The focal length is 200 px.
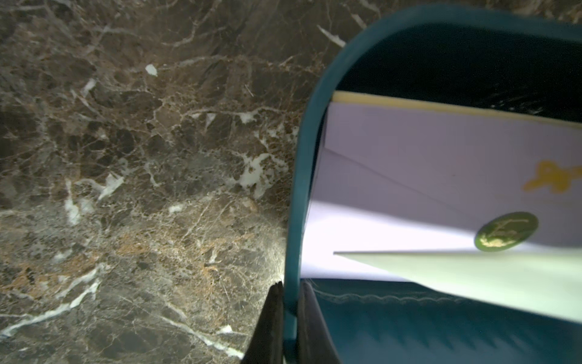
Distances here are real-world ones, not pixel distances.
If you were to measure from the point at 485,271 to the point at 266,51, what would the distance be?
182mm

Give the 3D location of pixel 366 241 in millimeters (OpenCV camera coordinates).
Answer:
(44, 33, 112)

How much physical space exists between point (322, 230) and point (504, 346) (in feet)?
0.44

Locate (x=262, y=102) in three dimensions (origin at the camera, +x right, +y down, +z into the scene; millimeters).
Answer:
(-15, -45, 132)

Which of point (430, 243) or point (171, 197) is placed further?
point (171, 197)

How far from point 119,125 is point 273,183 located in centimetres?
10.2

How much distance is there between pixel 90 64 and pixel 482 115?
0.21 metres

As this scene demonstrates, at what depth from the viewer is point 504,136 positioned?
91 mm

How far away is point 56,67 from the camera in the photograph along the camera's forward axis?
11.9cm

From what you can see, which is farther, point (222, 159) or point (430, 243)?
point (222, 159)

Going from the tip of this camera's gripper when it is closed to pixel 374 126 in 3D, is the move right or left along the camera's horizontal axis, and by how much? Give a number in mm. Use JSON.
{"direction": "right", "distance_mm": 37}

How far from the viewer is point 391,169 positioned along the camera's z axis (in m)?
0.09

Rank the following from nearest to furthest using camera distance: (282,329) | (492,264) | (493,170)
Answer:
(282,329) < (493,170) < (492,264)

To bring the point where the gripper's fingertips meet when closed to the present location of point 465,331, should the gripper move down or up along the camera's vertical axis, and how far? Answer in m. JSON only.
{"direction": "down", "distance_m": 0.041}

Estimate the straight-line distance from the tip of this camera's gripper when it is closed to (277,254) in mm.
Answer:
53

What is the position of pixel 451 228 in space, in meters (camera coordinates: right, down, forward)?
(0.087, 0.026, 0.108)

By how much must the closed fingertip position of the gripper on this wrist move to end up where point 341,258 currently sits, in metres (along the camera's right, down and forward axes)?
(0.032, -0.007, 0.021)

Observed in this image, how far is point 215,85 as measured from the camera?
12.8cm

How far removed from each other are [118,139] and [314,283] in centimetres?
15.0

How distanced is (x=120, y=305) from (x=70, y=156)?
0.10 m

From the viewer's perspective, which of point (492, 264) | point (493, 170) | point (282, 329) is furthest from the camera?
point (492, 264)

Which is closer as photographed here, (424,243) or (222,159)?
(424,243)

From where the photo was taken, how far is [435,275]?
122 mm

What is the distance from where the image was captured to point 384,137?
87mm

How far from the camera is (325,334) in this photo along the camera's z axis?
2.55 inches

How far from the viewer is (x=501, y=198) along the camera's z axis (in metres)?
0.10

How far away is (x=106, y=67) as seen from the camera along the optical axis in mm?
121
